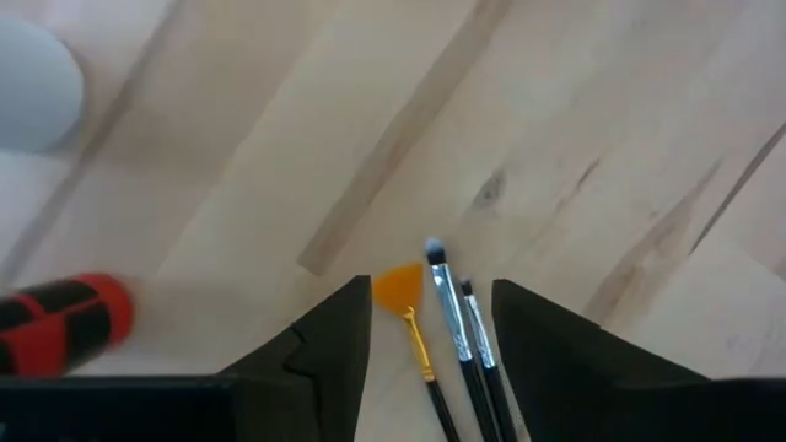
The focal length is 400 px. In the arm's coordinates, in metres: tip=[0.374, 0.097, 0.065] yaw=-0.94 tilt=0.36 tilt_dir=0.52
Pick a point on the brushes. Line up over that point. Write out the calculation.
Brushes: at (457, 329)
Going straight down, the gripper lands at: (416, 272)
Offset right in the picture: about 0.016 m
Offset up in the picture: about -0.024 m
Picture right, in the arm's axes = (cos(yaw), sin(yaw)) = (cos(-0.94), sin(-0.94)) = (0.590, -0.808)
Picture up, in the arm's axes = (-sin(yaw), cos(yaw)) = (0.808, 0.590)
Move = offset right * picture right + offset up * picture up = 0.016 * (0.590, -0.808) + (-0.024) * (0.808, 0.590) = (-0.010, -0.027) m
Target = tip + move = (0.374, 0.097) + (-0.010, -0.027) = (0.364, 0.070) m
Length of the move = sqrt((-0.010)^2 + (-0.027)^2) = 0.029 m
Lined up already (within 0.02 m)? 0.029 >= 0.02, so no
